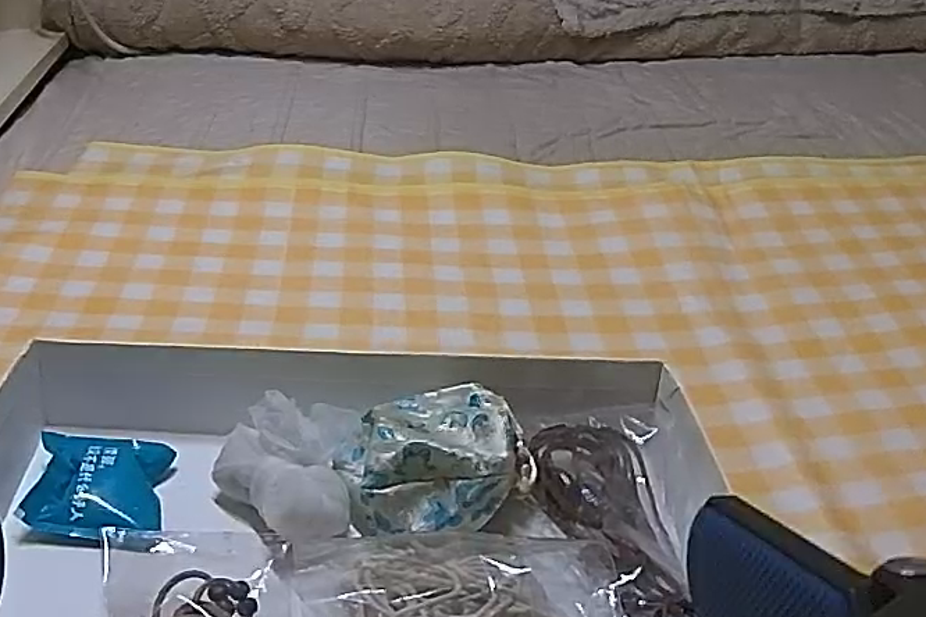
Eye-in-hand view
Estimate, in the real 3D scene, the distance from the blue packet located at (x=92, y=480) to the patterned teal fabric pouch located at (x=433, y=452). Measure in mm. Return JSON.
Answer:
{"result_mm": 152}
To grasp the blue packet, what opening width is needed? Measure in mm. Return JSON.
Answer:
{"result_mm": 57}
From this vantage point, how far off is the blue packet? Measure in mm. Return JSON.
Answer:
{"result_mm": 447}
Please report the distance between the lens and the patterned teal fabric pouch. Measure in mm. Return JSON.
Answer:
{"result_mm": 427}
